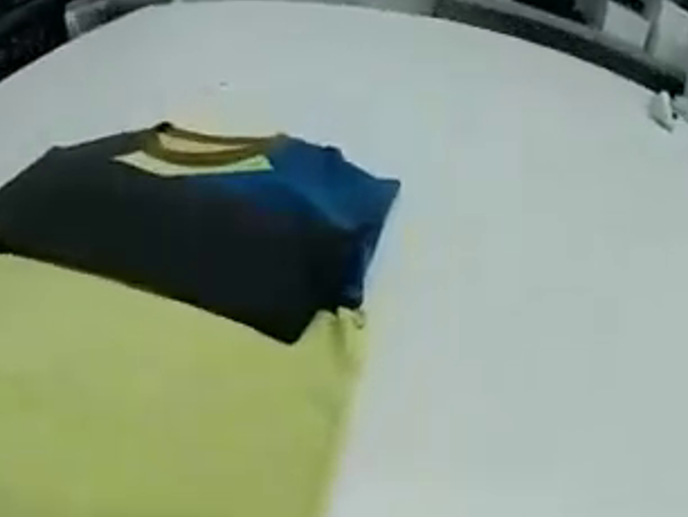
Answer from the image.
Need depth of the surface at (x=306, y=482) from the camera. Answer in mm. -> 196
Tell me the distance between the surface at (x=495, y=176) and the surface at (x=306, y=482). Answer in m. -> 0.328
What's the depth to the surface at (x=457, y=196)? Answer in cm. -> 38.7
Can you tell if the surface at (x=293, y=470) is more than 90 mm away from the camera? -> yes
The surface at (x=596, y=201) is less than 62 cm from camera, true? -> yes
